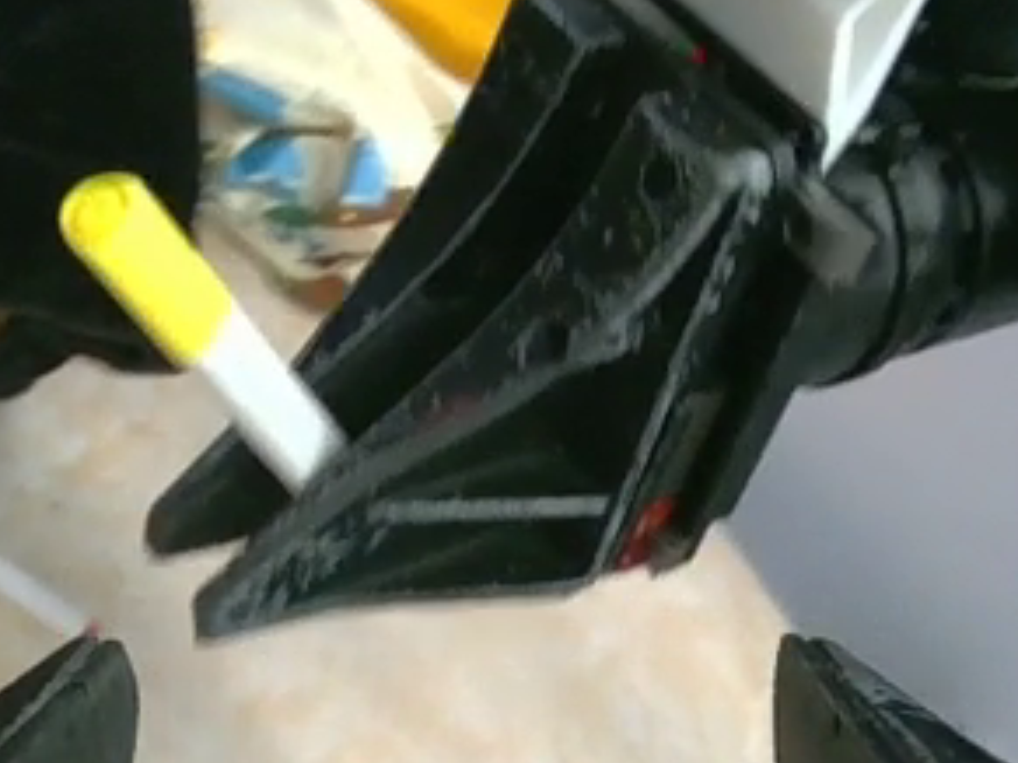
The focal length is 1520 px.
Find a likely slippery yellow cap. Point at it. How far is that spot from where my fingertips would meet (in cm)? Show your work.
Where the fingertips would meet: pixel (451, 680), depth ~ 14.9 cm
Likely slippery yellow cap: pixel (134, 246), depth ~ 21.2 cm
Forward = object depth - fingertip depth = 21.2 - 14.9 = 6.3 cm
Right of the fingertips ~ -4.5 cm
Down from the fingertips ~ -5.3 cm
Straight-line distance = sqrt(forward**2 + right**2 + down**2) = sqrt(6.3**2 + (-4.5)**2 + (-5.3)**2) = 9.4 cm
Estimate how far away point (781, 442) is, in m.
0.77
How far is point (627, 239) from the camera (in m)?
0.24
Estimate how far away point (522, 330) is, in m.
0.25
